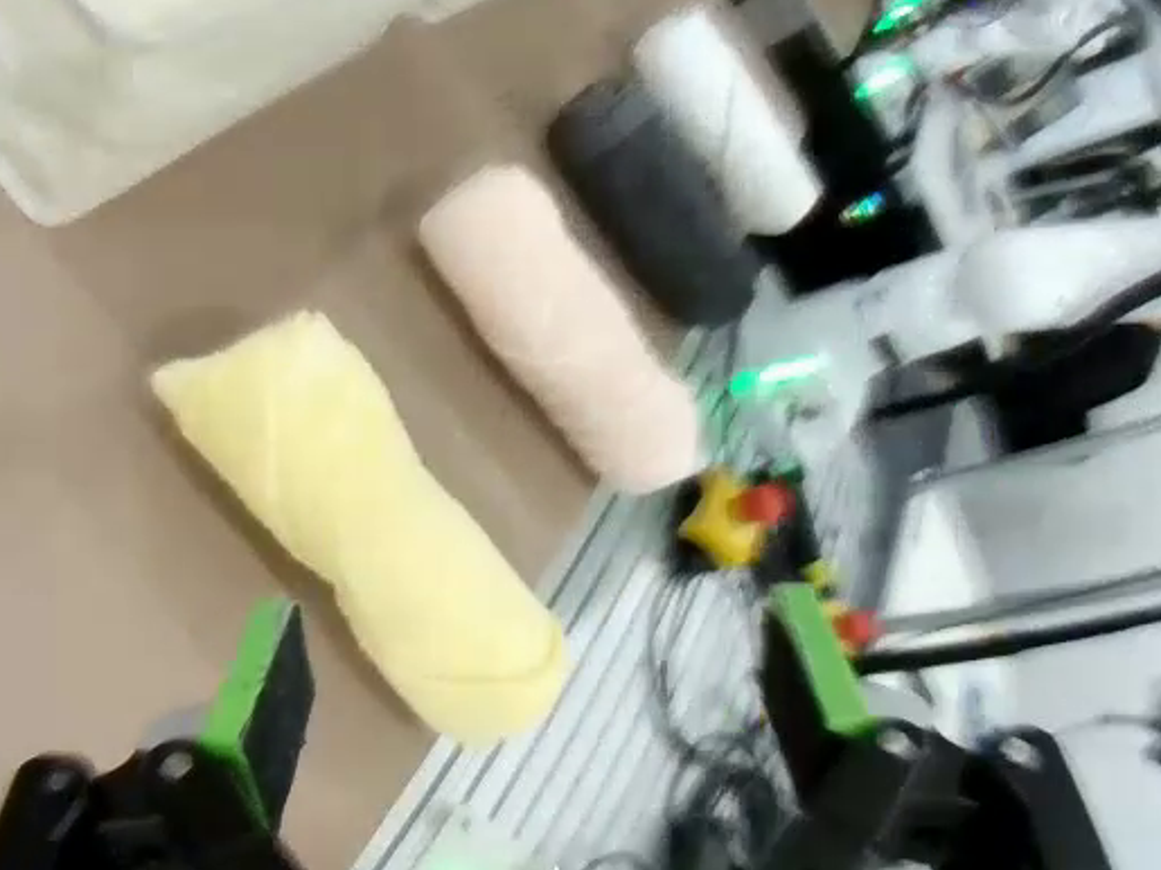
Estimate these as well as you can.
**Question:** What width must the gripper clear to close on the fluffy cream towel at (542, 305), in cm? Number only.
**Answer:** 7.7

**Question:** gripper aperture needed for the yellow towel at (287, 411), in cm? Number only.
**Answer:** 6.5

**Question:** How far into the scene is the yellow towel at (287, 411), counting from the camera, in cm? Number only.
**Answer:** 31.8

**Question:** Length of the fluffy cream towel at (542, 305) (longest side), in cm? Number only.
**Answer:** 21.7

